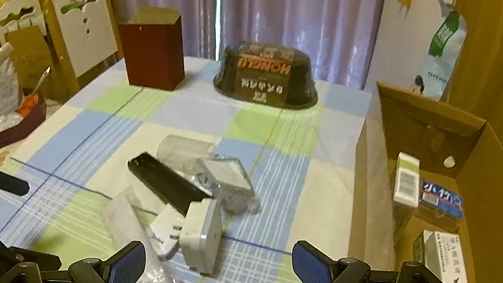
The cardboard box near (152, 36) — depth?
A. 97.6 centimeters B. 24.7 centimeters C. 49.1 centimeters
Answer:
C
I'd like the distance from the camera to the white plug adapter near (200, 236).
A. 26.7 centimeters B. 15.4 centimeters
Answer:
A
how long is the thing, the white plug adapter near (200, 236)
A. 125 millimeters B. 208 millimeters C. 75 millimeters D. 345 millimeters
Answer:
C
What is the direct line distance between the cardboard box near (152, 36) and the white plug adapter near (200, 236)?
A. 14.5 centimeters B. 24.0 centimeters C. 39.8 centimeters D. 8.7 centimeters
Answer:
C
